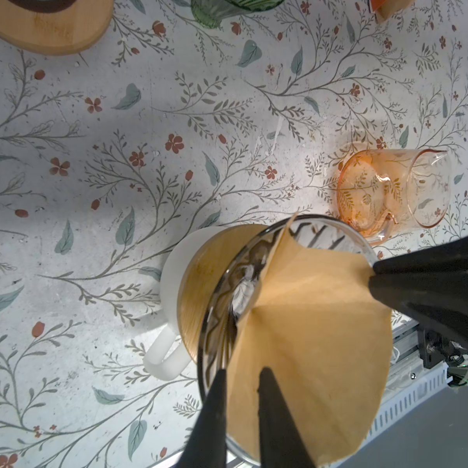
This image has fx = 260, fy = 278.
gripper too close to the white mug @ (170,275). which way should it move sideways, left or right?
right
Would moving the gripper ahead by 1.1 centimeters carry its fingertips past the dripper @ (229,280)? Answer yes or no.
no
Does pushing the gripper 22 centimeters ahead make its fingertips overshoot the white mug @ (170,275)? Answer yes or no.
yes
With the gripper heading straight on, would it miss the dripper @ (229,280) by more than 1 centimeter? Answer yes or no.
yes
